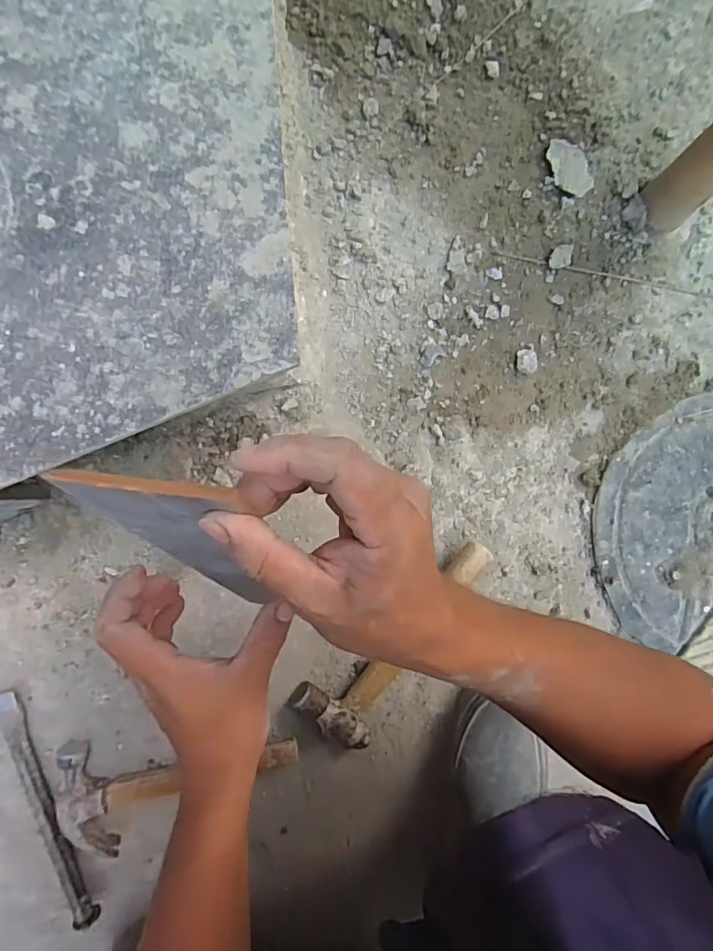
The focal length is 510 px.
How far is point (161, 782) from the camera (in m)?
0.488
